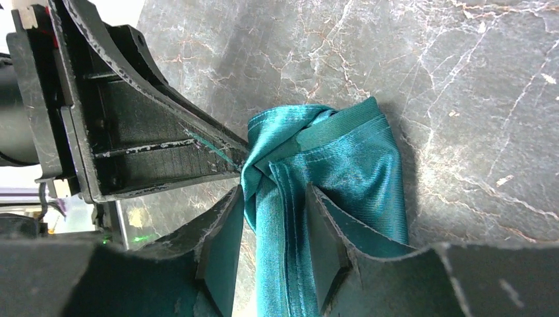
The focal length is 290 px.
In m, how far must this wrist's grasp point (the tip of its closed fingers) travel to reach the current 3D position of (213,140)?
0.044

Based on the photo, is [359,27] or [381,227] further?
[359,27]

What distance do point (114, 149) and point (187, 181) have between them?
4.0 cm

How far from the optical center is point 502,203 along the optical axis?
100 mm

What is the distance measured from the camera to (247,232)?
0.195 m

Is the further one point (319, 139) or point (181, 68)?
point (181, 68)

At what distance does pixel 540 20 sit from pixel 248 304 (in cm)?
20.2

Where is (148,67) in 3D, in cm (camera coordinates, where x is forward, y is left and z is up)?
(17.9, 8.2, 5.8)

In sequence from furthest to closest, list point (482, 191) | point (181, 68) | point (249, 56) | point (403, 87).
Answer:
point (181, 68) → point (249, 56) → point (403, 87) → point (482, 191)

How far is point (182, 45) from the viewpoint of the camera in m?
0.291

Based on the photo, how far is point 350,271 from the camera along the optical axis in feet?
0.201

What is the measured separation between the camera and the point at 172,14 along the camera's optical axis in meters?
0.318

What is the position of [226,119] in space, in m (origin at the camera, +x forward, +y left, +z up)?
(0.225, 0.041, 0.031)

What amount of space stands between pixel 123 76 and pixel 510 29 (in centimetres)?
16.4

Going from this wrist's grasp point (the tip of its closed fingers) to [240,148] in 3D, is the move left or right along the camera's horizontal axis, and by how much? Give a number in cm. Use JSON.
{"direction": "left", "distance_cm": 2.0}

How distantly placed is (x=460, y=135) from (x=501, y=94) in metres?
0.019

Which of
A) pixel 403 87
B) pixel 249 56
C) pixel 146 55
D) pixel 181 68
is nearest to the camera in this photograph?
pixel 403 87

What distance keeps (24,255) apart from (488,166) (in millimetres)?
128

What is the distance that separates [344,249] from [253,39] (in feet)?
0.589

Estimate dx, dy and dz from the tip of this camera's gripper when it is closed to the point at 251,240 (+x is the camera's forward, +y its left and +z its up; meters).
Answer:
(0.042, 0.016, -0.037)

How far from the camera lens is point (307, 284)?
0.145 meters

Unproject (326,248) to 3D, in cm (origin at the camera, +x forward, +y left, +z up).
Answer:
(8.7, -1.5, -2.7)

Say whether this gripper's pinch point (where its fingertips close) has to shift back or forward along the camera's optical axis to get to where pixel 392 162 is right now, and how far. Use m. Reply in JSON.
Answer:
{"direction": "back", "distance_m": 0.026}

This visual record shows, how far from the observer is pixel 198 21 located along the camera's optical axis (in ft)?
0.894

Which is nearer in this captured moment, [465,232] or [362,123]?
[465,232]

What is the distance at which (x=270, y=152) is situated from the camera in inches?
5.87

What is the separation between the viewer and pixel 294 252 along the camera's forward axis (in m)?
0.149
